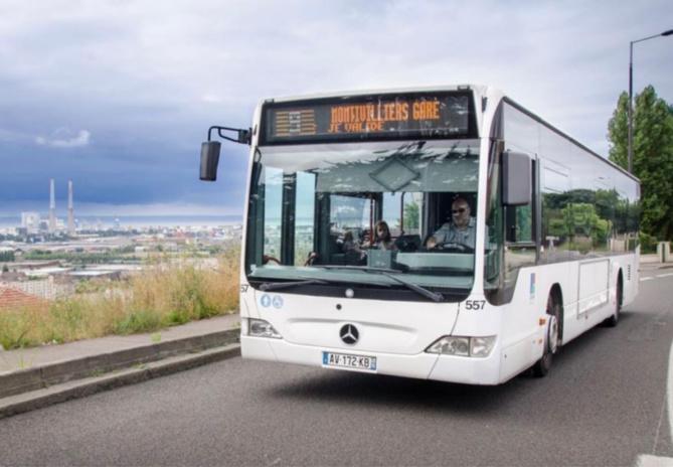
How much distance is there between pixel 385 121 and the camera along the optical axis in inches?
299

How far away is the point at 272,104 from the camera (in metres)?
8.20

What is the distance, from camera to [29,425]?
6.88 meters

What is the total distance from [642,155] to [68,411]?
4323cm

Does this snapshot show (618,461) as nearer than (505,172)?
Yes

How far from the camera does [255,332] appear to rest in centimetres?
796

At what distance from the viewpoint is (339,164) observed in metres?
7.78

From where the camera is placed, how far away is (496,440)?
21.4ft

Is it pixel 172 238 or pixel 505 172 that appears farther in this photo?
pixel 172 238

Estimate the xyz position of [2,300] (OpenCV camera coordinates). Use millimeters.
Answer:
(-4439, 889, 10766)

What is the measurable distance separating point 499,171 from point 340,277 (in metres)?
1.74

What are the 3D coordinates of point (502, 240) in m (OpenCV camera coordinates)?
(1.49, 0.06, 7.28)

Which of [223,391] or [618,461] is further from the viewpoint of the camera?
[223,391]

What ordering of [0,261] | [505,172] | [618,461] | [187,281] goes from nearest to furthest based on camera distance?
[618,461]
[505,172]
[0,261]
[187,281]

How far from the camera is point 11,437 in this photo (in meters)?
6.51

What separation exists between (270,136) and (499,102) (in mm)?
2274

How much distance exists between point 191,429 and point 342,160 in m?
2.84

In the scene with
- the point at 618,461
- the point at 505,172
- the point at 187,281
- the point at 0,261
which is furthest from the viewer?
the point at 187,281

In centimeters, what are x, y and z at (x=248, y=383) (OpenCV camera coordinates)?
(-94, 161, 870)

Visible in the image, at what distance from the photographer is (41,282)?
37.9 feet

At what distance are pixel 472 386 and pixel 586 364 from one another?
233 centimetres

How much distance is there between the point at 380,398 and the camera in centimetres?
809

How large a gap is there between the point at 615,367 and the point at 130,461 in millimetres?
6516
